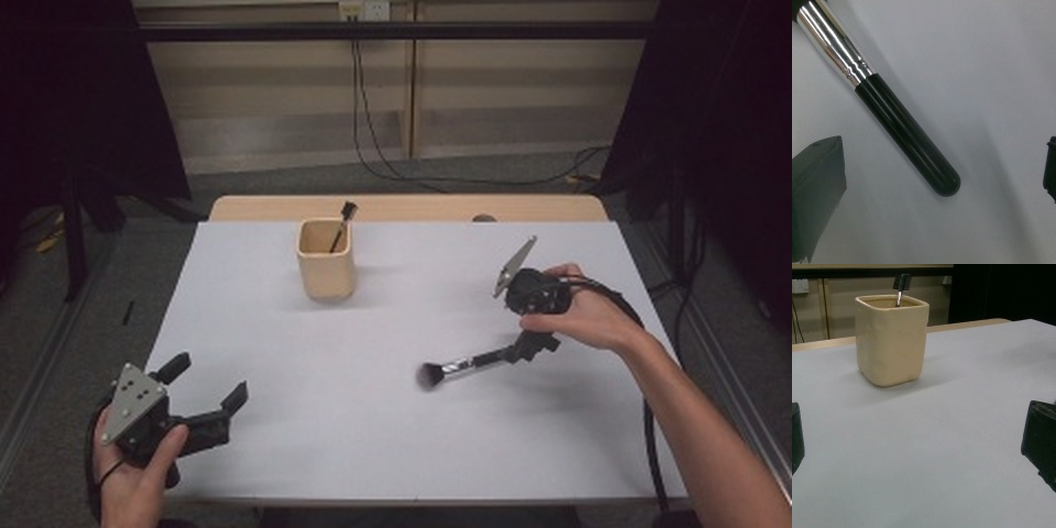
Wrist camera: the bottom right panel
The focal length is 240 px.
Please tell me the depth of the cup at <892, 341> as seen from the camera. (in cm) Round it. Somewhere near 30 cm.
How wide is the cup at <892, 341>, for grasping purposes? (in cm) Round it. Just about 10 cm.
